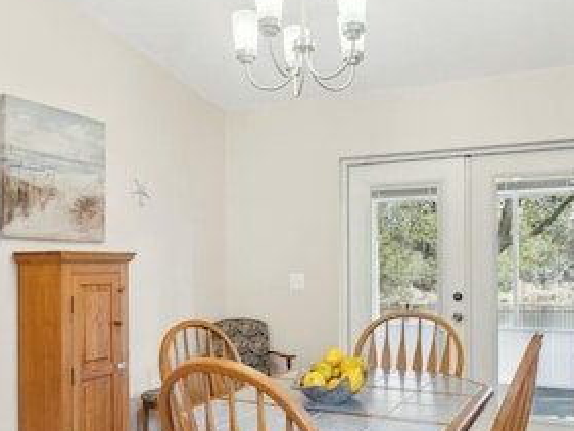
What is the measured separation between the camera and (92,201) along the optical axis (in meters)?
3.65

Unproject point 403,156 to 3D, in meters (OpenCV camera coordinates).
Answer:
(0.79, -0.39, 4.43)

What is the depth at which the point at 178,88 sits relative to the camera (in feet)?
14.7

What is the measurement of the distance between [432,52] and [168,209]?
1.92 metres

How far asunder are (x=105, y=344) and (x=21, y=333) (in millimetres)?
401

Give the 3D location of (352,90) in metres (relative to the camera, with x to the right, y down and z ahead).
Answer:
(0.45, -0.84, 4.54)

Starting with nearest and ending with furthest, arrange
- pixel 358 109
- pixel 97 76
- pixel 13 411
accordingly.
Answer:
pixel 13 411 < pixel 97 76 < pixel 358 109

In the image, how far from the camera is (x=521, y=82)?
4.09 meters

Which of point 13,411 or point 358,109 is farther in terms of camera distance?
point 358,109

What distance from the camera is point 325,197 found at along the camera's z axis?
4617 millimetres

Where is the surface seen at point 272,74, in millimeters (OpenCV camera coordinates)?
(-94, -919, 4394)

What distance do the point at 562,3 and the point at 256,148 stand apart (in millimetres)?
2306

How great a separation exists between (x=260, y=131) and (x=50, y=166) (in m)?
1.87

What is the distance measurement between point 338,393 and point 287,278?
2.58 metres

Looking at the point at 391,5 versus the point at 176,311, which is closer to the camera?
the point at 391,5

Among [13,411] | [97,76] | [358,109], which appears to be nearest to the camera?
[13,411]

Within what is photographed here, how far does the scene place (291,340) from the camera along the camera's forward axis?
15.1 feet

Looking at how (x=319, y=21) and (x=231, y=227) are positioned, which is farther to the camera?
(x=231, y=227)

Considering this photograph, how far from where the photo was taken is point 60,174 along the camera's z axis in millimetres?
3460

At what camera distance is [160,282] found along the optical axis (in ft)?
13.7

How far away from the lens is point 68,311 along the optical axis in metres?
3.03

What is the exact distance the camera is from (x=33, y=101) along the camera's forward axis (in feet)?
11.0

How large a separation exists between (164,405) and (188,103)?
3346 mm
